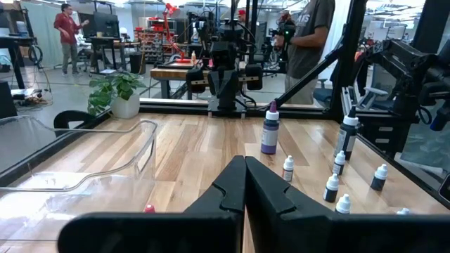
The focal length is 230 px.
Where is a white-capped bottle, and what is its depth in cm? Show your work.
Location: (330, 193)
Edge pixels: (328, 201), (336, 173)
Size in pixels = √((336 − 328)² + (201 − 173)²) = 29 px
Actual size ≈ 5.0 cm
Depth = focal length × actual size ÷ size in pixels = 230 × 5.0 ÷ 29 = 39.7 cm
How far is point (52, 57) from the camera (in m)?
3.717
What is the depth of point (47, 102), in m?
2.933
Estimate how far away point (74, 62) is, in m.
3.830
